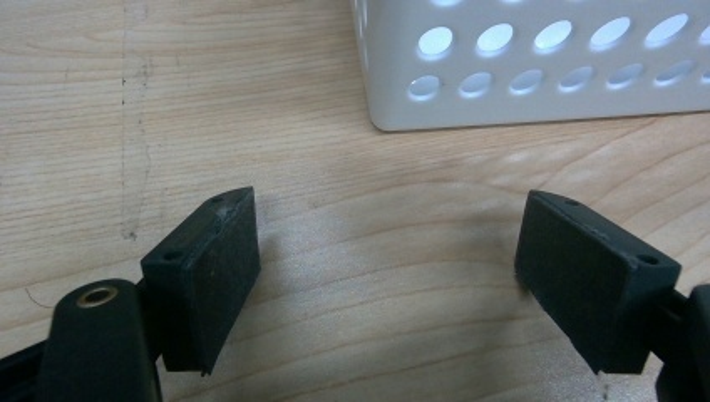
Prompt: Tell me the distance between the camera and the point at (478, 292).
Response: 4.2 inches.

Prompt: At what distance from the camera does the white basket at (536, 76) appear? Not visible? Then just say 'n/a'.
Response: 4.5 inches.

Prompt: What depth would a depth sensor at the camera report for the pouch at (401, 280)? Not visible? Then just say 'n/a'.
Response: n/a

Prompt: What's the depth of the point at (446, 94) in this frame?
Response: 4.5 inches.

